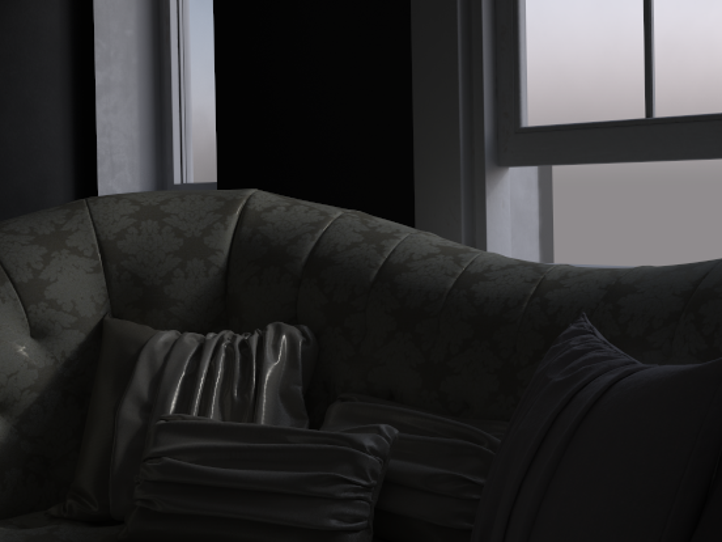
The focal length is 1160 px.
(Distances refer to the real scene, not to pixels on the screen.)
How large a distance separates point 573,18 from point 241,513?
1.54 metres

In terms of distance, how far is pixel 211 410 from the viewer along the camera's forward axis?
246cm

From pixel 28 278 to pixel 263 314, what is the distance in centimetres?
54

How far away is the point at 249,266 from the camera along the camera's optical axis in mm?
2772

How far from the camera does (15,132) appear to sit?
182 inches

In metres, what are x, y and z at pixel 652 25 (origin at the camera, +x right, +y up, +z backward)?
(0.70, 0.59, -2.73)

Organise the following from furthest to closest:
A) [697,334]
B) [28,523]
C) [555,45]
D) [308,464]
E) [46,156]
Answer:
[46,156]
[555,45]
[28,523]
[308,464]
[697,334]

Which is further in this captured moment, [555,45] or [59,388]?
[555,45]

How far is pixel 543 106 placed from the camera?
299 centimetres

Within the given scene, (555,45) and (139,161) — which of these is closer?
(555,45)

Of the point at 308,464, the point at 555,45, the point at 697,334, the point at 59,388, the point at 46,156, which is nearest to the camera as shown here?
the point at 697,334

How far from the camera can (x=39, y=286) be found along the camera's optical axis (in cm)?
270

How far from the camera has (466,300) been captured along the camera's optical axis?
2417mm

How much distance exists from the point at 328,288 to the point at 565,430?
1009mm

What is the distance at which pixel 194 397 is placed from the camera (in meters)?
2.47

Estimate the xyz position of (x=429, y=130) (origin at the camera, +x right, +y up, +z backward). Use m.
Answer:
(0.19, 0.39, -3.16)

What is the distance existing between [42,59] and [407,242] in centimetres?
256

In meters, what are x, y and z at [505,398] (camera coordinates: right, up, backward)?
(0.28, -0.25, -2.25)

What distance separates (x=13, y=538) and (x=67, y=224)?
77cm

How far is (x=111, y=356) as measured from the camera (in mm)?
2625

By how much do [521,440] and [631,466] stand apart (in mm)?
249

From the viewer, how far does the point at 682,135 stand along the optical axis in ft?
8.73

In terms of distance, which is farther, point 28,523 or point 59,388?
point 59,388
